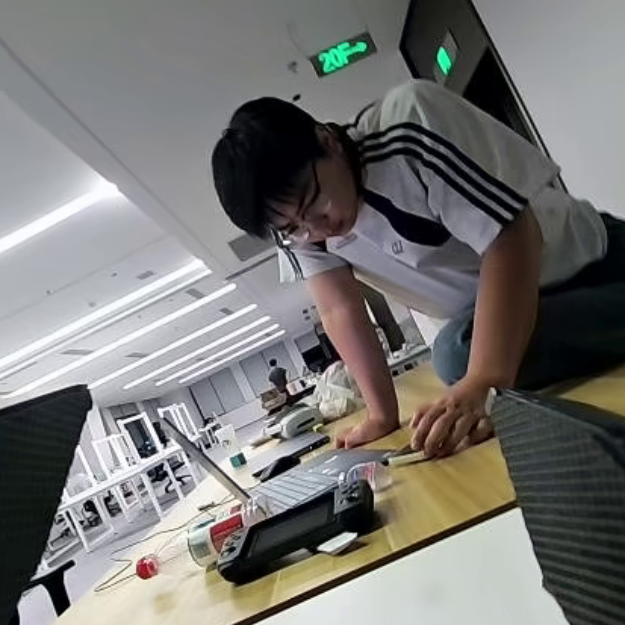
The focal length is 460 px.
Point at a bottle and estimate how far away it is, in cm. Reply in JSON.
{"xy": [192, 548], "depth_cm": 63.4}
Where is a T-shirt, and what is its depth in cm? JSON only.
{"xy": [447, 176], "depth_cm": 78.5}
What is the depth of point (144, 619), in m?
0.57
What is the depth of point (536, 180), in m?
0.79
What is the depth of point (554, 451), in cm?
6.9
